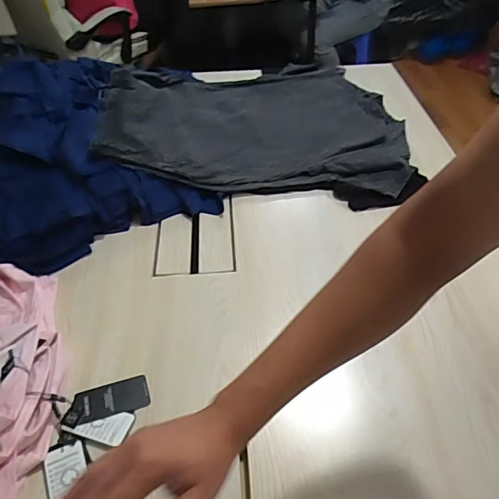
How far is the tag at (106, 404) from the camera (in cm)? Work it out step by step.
Opposite edges: (61, 420), (150, 395)
Real size ≈ 12.9 cm
Apparent size = sqrt((150 - 61)^2 + (420 - 395)^2) = 92 px
Focal length ≈ 450 px
Distance = focal length * real size / apparent size = 450 * 12.9 / 92 = 63.1 cm
